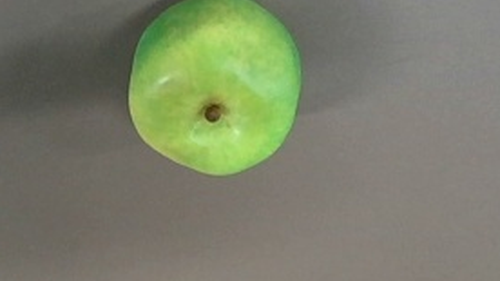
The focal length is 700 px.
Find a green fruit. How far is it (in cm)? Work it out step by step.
Location: (216, 78)
Endpoints: (177, 159), (256, 2)
Span in pixels = sqrt((256 - 177)^2 + (159 - 2)^2) = 176 px
Actual span: about 7.9 cm
Depth = focal length * actual span / span in pixels = 700 * 7.9 / 176 = 31.4 cm
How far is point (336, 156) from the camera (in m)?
0.38
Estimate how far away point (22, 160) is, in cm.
38.5
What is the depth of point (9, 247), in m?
0.41
